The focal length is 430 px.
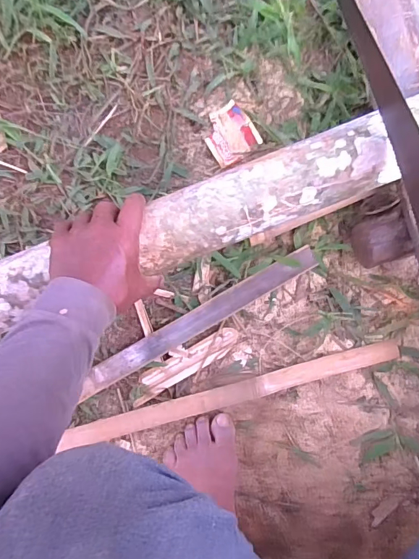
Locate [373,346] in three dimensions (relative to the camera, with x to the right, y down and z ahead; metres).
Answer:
(0.241, 0.099, 0.609)

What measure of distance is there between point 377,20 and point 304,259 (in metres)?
0.310

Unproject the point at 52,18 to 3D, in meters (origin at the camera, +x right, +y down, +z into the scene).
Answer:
(-0.252, -0.417, 0.744)

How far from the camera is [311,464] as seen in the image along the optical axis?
585 millimetres

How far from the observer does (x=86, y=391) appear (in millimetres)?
618

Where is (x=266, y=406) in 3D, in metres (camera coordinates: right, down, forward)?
(0.083, 0.186, 0.604)

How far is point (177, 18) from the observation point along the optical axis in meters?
0.735

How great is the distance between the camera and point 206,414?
23.99 inches

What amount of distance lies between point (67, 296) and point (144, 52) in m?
0.498

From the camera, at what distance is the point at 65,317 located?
1.272 feet

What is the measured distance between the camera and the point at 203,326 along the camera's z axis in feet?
2.073

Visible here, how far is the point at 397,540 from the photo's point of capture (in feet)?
1.819

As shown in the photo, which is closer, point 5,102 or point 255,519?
point 255,519

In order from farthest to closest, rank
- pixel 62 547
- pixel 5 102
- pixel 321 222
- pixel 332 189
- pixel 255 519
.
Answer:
pixel 5 102 > pixel 321 222 > pixel 255 519 > pixel 332 189 > pixel 62 547

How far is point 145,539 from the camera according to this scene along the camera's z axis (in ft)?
0.714

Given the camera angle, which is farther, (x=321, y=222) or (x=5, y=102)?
(x=5, y=102)

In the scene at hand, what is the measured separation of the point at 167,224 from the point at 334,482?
426 millimetres

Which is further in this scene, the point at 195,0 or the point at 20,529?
the point at 195,0

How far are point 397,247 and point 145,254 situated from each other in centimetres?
35.6

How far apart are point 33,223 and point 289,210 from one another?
0.418 metres

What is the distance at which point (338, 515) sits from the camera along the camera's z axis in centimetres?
56.4

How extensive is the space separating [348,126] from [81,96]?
46.3cm

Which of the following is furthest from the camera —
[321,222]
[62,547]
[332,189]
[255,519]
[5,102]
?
[5,102]
